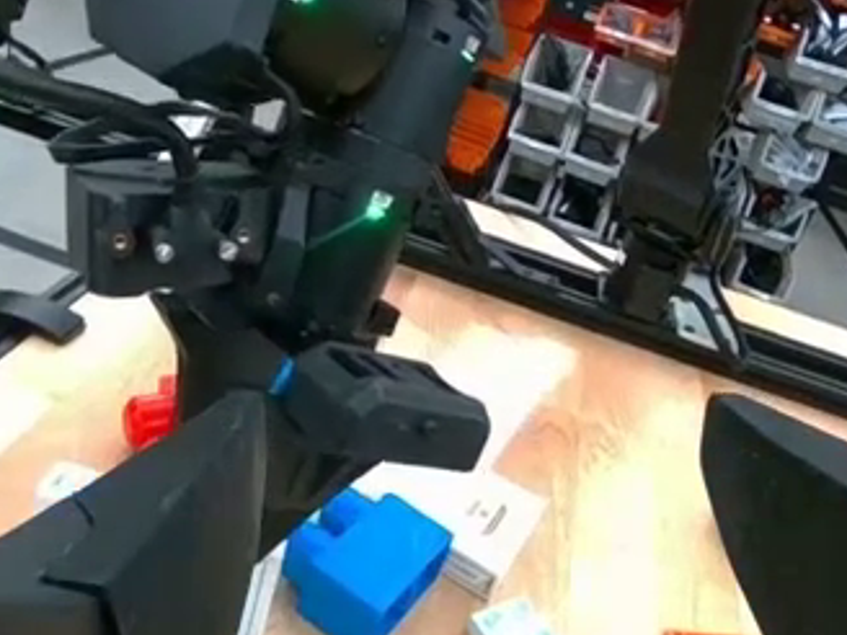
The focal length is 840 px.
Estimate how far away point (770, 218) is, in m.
2.168
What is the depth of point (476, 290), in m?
0.671
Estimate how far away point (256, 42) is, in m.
0.197
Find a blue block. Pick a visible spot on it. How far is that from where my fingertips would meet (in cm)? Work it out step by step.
Where the fingertips would meet: pixel (489, 427), depth ≈ 10.9 cm
Blue block: pixel (362, 556), depth ≈ 36.0 cm
Ahead = object depth − fingertip depth = 36.0 − 10.9 = 25.1 cm
Right of the fingertips ≈ -3.0 cm
Down from the fingertips ≈ 9.8 cm
Distance = √(ahead² + right² + down²) = √(25.1² + (-3.0)² + 9.8²) = 27.1 cm
